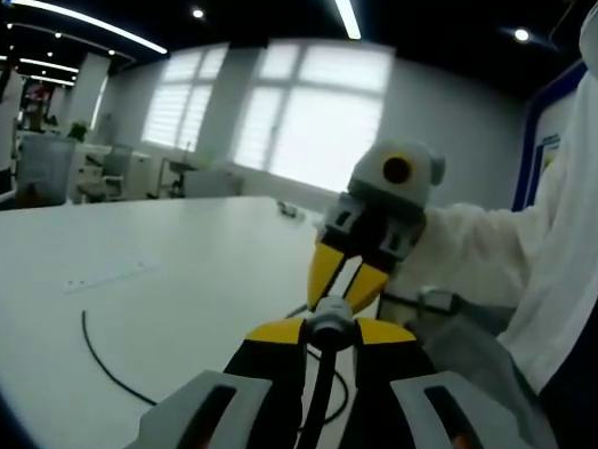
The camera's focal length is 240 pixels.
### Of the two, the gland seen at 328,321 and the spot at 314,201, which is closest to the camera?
Should be the gland seen at 328,321.

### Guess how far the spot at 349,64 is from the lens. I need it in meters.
It's about 2.216 meters away.

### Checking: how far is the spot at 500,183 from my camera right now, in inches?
I'd say 69.8 inches.

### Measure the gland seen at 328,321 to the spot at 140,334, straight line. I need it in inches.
approx 17.1 inches

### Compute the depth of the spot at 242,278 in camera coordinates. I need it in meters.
Roughly 0.691 meters from the viewpoint.

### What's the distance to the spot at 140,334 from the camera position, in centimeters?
Approximately 34.8 centimeters.

